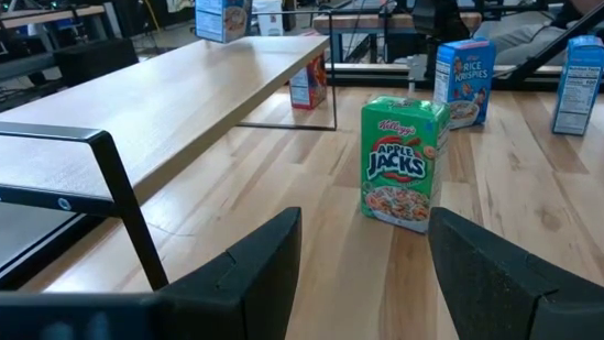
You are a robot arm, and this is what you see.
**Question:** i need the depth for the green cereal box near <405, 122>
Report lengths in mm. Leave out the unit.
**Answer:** 306

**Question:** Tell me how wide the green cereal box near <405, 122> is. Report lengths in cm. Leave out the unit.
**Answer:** 7.4

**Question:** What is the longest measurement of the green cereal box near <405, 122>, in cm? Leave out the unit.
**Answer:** 12.3

